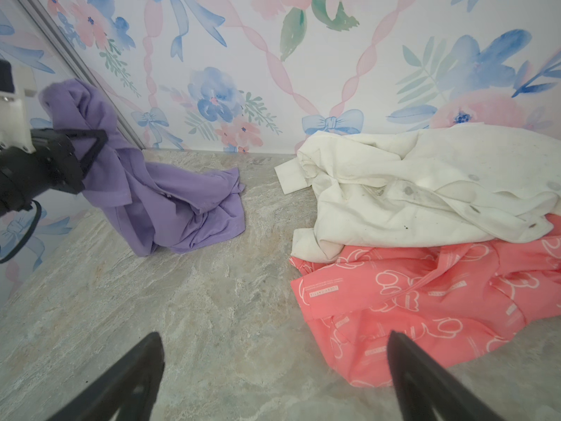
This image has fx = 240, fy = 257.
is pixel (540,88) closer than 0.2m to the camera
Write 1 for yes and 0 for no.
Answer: 0
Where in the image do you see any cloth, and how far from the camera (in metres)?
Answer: (175,204), 0.488m
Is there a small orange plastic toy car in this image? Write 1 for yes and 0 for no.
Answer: 0
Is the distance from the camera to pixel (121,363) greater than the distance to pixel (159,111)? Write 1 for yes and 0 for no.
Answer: 0
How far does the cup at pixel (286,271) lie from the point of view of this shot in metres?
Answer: I can't find the cup in this picture.
